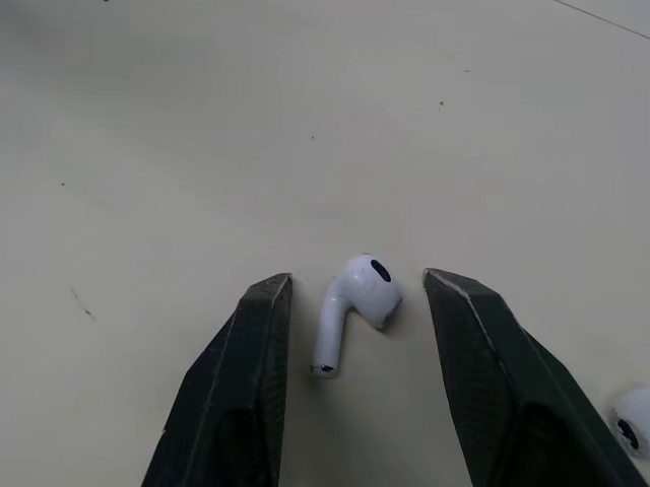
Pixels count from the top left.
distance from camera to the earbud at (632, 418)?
About 92 mm
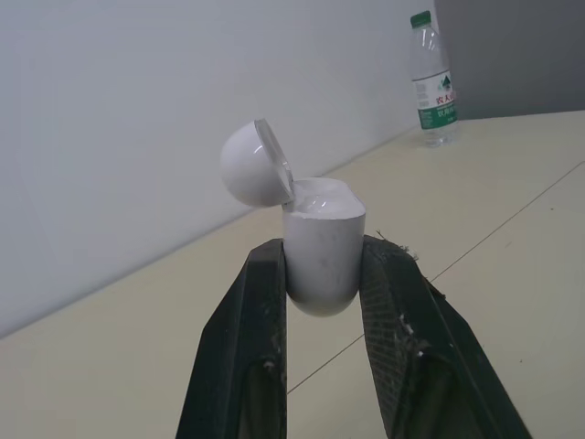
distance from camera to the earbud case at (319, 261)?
About 83 mm
